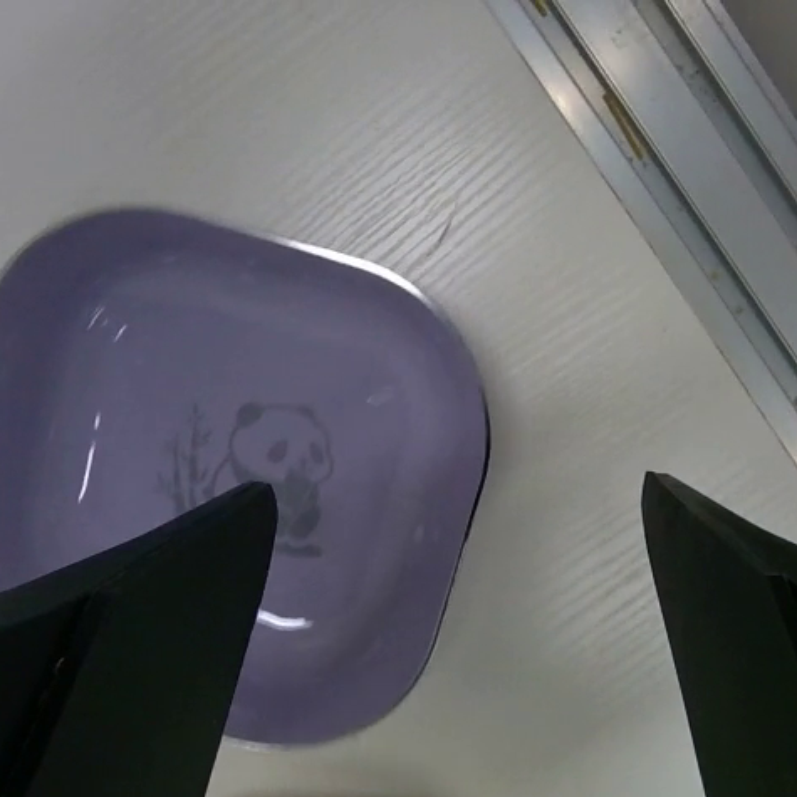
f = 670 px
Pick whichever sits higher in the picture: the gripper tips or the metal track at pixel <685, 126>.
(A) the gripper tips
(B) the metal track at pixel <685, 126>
(B)
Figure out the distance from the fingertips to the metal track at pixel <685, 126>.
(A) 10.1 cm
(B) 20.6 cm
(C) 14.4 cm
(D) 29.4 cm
(C)
